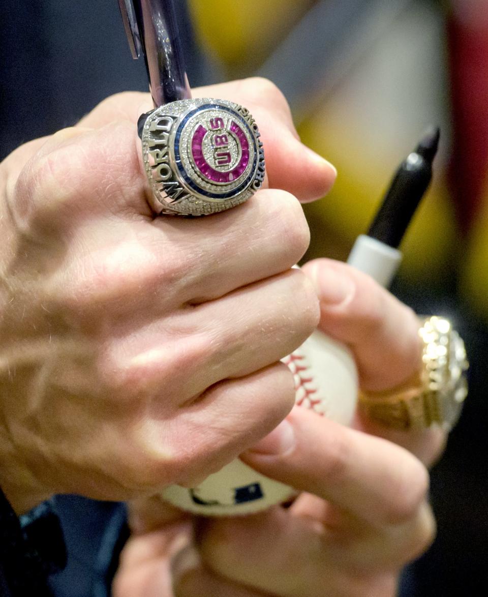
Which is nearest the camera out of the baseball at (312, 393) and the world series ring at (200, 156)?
The world series ring, by the look of it.
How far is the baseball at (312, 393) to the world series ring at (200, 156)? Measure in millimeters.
Straight line: 96 millimeters.
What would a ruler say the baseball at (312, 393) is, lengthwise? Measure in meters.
close to 0.070 meters
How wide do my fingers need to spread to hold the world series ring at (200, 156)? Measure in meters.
Looks like 0.028 meters.
